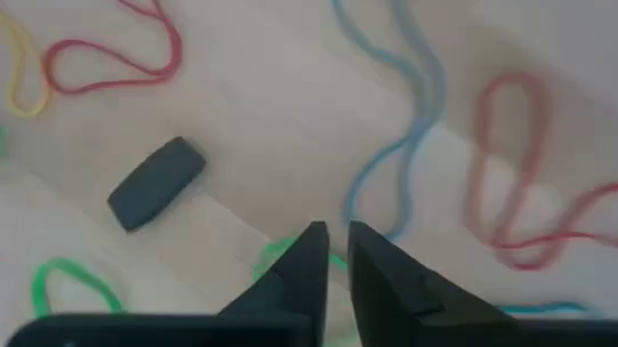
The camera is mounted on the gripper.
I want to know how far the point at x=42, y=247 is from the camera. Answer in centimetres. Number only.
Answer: 20.3
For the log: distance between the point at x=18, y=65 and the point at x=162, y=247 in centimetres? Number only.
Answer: 12.6
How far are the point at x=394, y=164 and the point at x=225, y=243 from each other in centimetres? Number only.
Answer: 9.5
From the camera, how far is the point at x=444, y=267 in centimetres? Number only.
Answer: 18.2
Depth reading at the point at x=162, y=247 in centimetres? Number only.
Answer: 19.6
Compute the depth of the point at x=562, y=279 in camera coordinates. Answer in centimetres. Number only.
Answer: 17.7
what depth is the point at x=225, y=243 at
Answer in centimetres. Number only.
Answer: 19.2
